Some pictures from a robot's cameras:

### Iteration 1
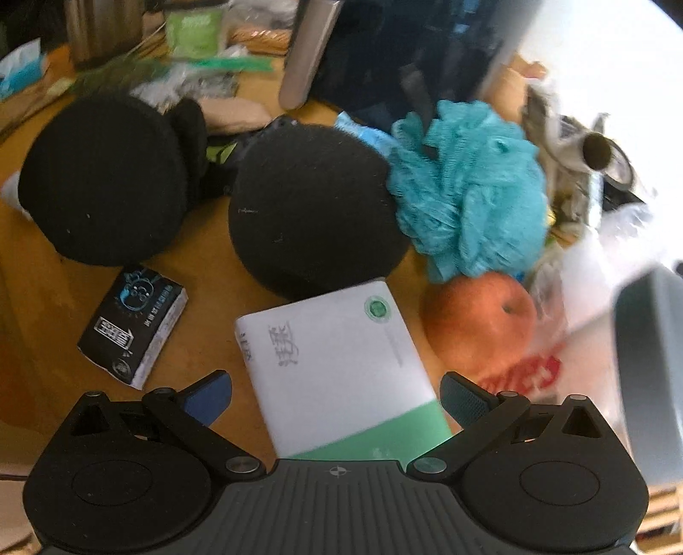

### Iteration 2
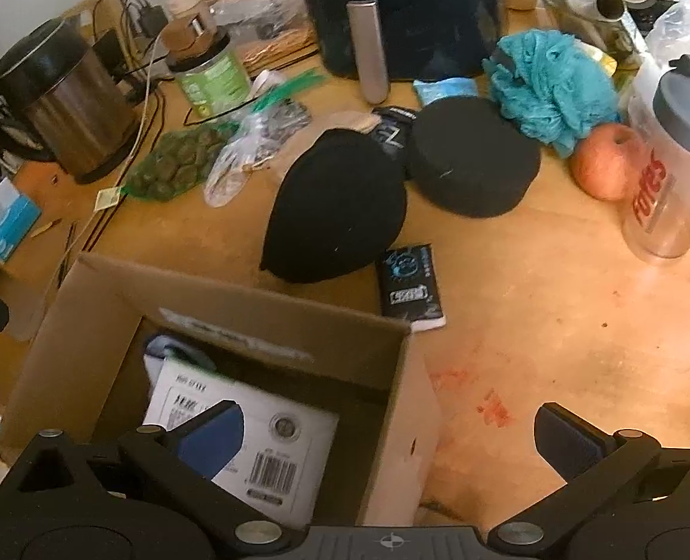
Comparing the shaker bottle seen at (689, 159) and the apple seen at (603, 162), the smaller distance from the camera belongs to the shaker bottle.
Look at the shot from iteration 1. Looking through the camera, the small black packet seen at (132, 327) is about 166 millimetres away.
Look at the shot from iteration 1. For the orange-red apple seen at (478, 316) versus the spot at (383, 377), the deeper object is the orange-red apple seen at (478, 316).
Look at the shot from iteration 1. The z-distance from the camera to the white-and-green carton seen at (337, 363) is 159 millimetres.
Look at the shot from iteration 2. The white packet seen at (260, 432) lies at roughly 290 millimetres from the camera.
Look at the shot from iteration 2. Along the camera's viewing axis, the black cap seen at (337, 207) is 351 millimetres out.
